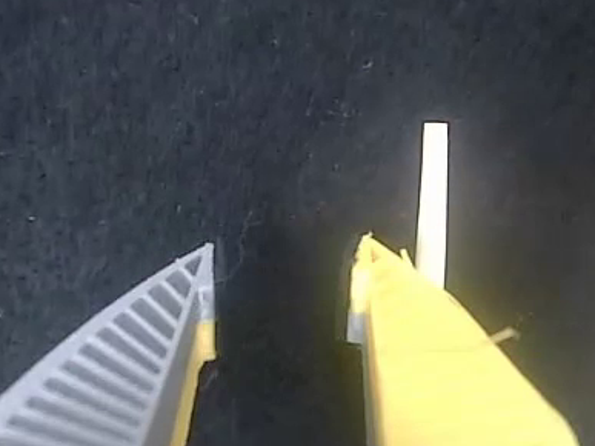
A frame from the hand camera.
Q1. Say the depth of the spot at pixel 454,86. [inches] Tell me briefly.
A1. Estimated at 5.3 inches.

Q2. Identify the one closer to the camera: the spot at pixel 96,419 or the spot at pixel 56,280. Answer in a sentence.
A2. Pretty sure it's the spot at pixel 96,419.

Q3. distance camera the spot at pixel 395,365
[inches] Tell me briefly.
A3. Estimated at 3.9 inches.

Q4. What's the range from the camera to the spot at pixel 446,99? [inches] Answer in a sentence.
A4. I'd estimate 5.3 inches.

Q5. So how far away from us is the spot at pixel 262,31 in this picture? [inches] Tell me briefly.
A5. Roughly 5.1 inches.

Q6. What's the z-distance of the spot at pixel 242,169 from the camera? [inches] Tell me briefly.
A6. Approximately 5.2 inches.

